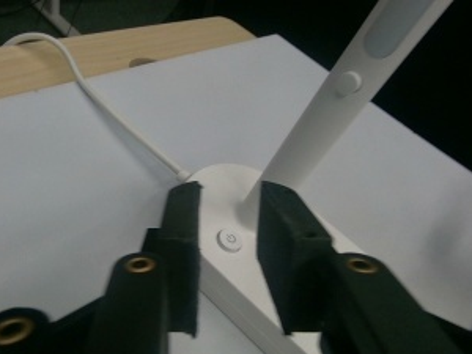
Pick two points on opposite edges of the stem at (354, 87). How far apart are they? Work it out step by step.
Actual span ≈ 2.1 cm
Edge pixels: (333, 69), (370, 100)
Span in pixels = √((370 − 333)² + (100 − 69)²) = 48 px
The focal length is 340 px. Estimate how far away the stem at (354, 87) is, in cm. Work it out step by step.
Distance from the camera = focal length × actual span ÷ span in pixels = 340 × 2.1 ÷ 48 = 14.9 cm
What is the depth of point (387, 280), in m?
0.064
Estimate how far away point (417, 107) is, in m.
0.586
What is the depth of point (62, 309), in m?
0.185
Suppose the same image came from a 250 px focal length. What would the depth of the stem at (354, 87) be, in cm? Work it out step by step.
Distance from the camera = focal length × actual span ÷ span in pixels = 250 × 2.1 ÷ 48 = 10.9 cm
